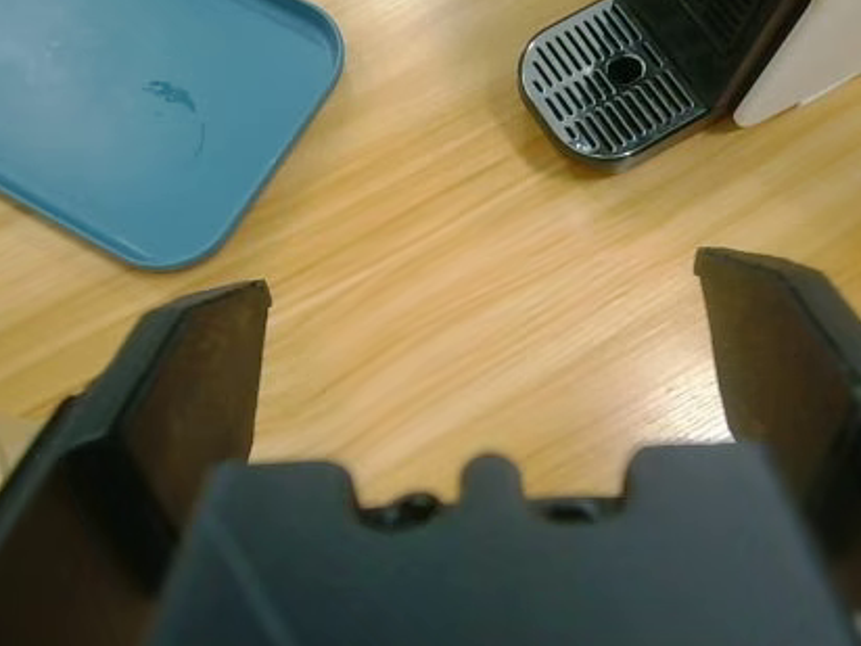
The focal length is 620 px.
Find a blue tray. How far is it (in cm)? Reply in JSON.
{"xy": [113, 76], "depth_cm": 33.5}
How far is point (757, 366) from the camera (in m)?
0.101
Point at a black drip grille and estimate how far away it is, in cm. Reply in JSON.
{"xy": [596, 80], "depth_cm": 31.7}
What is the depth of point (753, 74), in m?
0.290
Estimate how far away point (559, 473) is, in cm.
29.0
